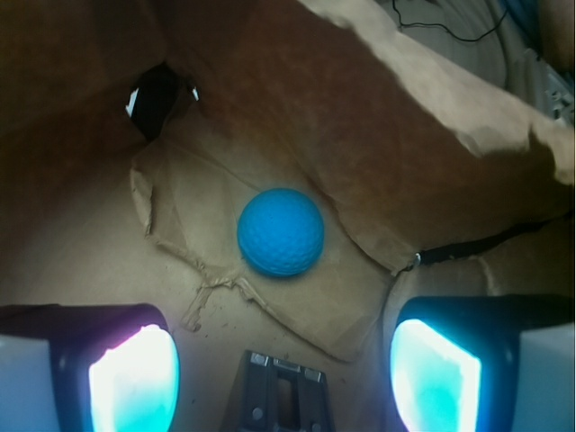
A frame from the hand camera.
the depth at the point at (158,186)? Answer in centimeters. 15.3
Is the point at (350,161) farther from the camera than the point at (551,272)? Yes
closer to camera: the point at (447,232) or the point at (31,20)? point at (31,20)
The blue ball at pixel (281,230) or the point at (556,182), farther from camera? blue ball at pixel (281,230)
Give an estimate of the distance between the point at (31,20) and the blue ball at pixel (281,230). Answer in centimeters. 11.0
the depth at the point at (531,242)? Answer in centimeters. 9.8
